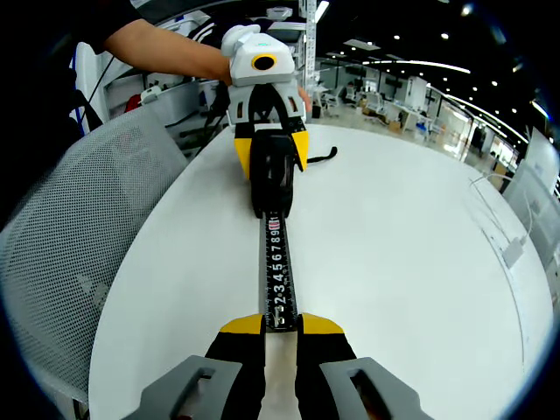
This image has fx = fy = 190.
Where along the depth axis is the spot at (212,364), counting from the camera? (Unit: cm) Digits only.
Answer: 5.0
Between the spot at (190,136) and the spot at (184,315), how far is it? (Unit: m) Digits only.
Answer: 1.493
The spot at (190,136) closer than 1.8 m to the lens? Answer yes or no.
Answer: Yes
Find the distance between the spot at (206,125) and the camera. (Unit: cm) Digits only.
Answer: 89.6
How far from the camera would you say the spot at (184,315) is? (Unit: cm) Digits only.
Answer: 12.4
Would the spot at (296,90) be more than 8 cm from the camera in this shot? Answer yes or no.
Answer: Yes
